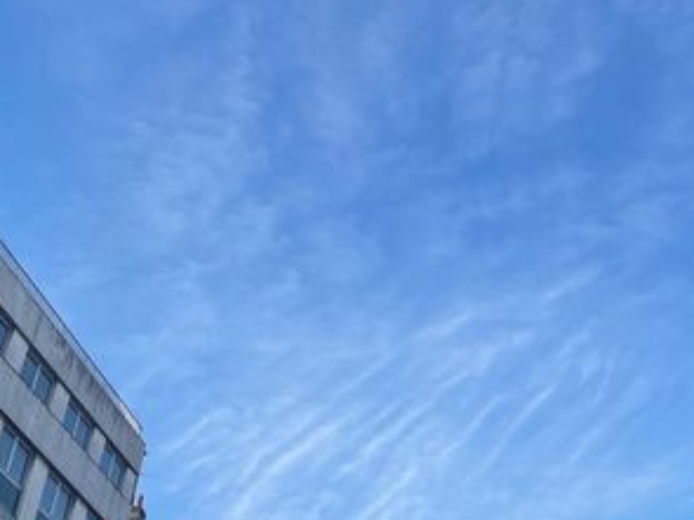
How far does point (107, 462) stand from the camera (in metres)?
47.6

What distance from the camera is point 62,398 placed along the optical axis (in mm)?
43725

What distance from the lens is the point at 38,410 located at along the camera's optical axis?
41506 mm

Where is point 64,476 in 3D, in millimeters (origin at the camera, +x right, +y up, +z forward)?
(-10833, -8326, 43312)

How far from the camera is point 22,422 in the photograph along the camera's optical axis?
40219 mm

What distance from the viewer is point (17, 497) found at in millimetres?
40140

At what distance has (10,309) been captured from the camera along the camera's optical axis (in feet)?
132

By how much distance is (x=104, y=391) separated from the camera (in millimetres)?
47542

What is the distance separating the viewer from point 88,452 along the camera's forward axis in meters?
45.8

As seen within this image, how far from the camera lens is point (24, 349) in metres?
41.0
